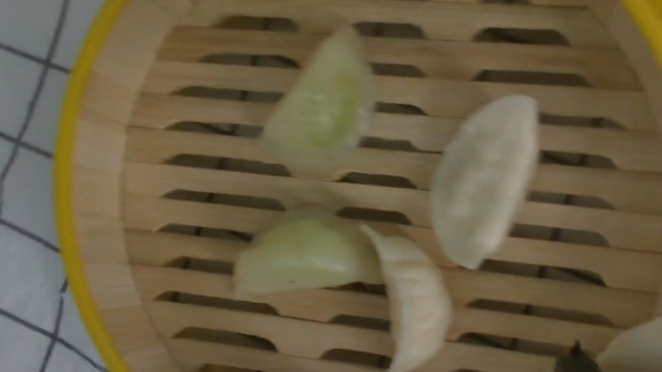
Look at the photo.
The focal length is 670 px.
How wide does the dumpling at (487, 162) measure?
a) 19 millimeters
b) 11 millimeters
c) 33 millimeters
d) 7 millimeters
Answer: c
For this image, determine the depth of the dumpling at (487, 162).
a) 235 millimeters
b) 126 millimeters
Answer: a
